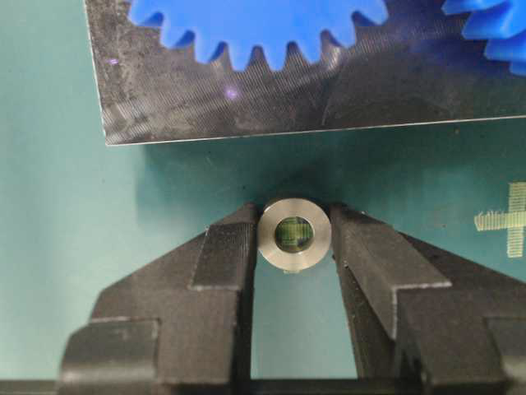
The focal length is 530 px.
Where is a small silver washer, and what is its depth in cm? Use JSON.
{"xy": [295, 234], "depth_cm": 17.4}
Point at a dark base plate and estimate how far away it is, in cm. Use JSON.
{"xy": [247, 99], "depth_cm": 13.6}
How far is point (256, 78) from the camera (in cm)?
13.5
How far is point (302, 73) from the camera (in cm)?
13.3
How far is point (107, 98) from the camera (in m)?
0.139
